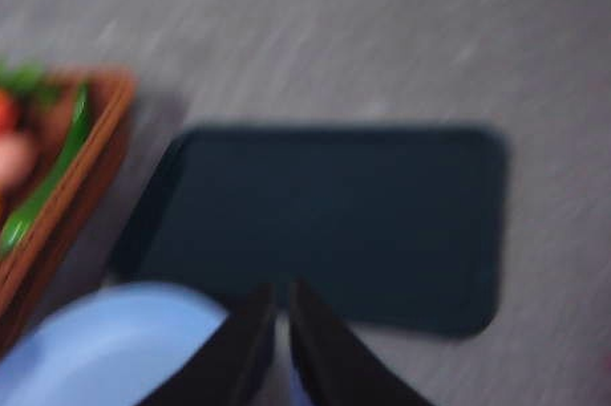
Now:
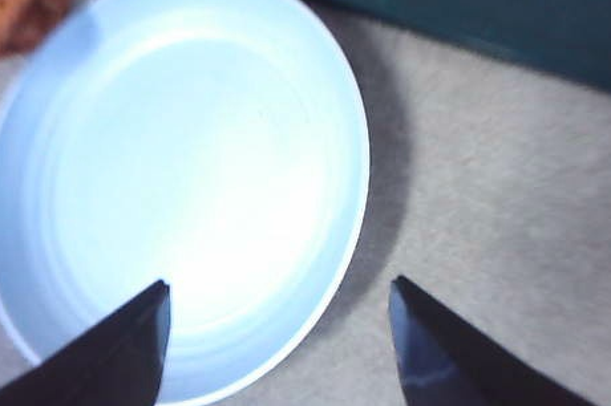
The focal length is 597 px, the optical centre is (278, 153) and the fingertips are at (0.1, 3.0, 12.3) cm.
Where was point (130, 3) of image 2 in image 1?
[71, 324]
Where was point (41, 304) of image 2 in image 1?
out of view
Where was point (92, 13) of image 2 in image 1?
[38, 337]
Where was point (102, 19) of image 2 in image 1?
[47, 339]
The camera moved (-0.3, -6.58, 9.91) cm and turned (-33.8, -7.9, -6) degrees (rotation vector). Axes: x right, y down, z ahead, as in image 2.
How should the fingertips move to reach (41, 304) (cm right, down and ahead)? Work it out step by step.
In image 1: out of view, so can't triangulate
Depth by eye ≈ 29.6 cm
Right of the camera = (x - centre x) · depth / focal length = (41 - 278) · 29.6 / 597 = -11.8 cm
Down from the camera = (y - centre y) · depth / focal length = (304 - 153) · 29.6 / 597 = 7.5 cm
Offset = (right, down, depth) - fingertips = (-11.8, 7.5, 29.6) - (0.1, 3.0, 12.3) = (-11.9, 4.5, 17.3) cm
Between the fingers? no
